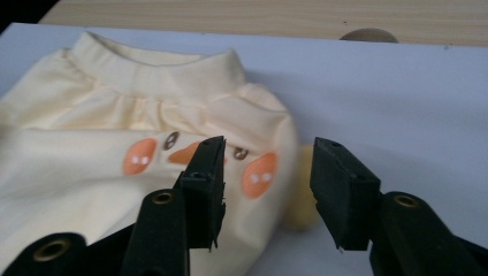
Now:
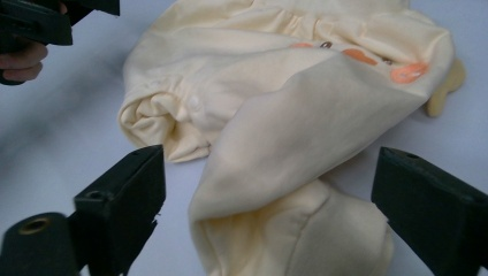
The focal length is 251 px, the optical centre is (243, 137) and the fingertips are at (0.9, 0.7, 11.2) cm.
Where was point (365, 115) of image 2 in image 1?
out of view
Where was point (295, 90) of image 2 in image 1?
out of view
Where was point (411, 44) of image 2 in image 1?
[255, 133]
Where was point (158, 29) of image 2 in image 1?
out of view
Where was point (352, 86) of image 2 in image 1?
out of view
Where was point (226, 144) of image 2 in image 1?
out of view
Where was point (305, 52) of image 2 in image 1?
[111, 192]
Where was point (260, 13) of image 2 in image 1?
[97, 103]
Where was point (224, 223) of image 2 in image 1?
out of view
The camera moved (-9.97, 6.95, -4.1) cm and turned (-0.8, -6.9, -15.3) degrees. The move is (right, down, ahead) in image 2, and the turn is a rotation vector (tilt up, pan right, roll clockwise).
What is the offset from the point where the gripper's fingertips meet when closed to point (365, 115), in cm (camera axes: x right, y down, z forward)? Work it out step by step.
Match in image 1: out of view, so can't triangulate
Depth by eye ≈ 12.4 cm
Right of the camera = (x - centre x) × depth / focal length = (365 - 243) × 12.4 / 251 = 6.0 cm
Down from the camera = (y - centre y) × depth / focal length = (115 - 137) × 12.4 / 251 = -1.1 cm
From the fingertips = (right, down, depth) - fingertips = (6.0, -1.1, 12.4) - (0.9, 0.7, 11.2) = (5.1, -1.8, 1.2) cm
Between the fingers? no
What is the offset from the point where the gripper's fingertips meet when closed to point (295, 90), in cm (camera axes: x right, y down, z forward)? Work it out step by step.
Match in image 1: out of view, so can't triangulate
Depth by eye ≈ 12.2 cm
Right of the camera = (x - centre x) × depth / focal length = (295 - 243) × 12.2 / 251 = 2.5 cm
Down from the camera = (y - centre y) × depth / focal length = (90 - 137) × 12.2 / 251 = -2.3 cm
From the fingertips = (right, down, depth) - fingertips = (2.5, -2.3, 12.2) - (0.9, 0.7, 11.2) = (1.6, -3.0, 1.0) cm
Between the fingers? no
